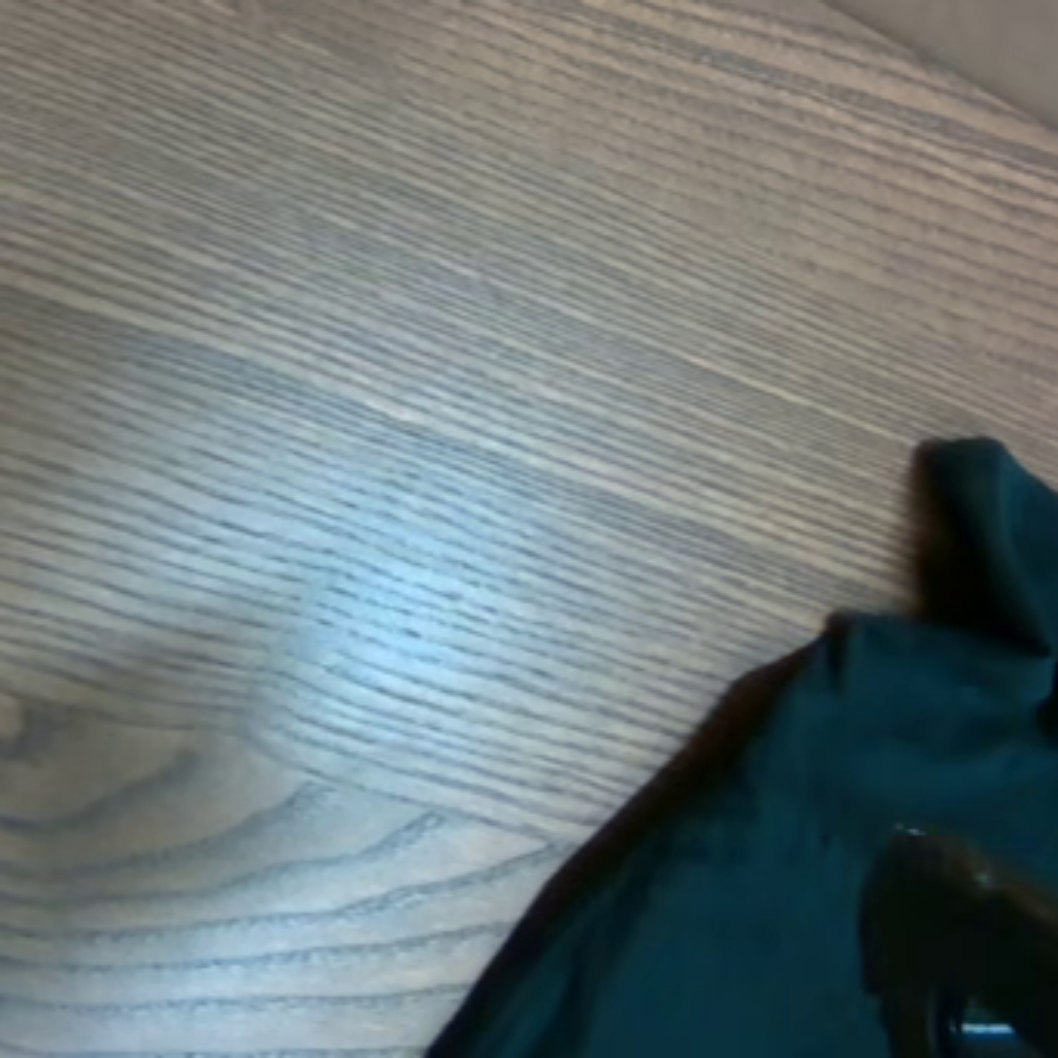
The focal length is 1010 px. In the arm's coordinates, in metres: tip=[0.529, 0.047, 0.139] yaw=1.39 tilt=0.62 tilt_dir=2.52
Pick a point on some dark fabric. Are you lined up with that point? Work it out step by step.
Dark fabric: at (1050, 719)
Going straight down, the gripper lands at: (207, 707)
Offset right in the image ~ 0.239 m
Offset up in the image ~ -0.006 m
Image right, in the arm's axes = (cos(yaw), sin(yaw)) = (cos(1.39), sin(1.39)) = (0.180, 0.984)
Image up, in the arm's axes = (-sin(yaw), cos(yaw)) = (-0.984, 0.180)
Move = offset right * image right + offset up * image up = 0.239 * (0.180, 0.984) + (-0.006) * (-0.984, 0.180) = (0.049, 0.234) m
New position = tip + move = (0.529, 0.047) + (0.049, 0.234) = (0.578, 0.281) m
Length of the move = sqrt(0.049**2 + 0.234**2) = 0.239 m
Lined up (within 0.02 m)? 0.239 >= 0.02, so no
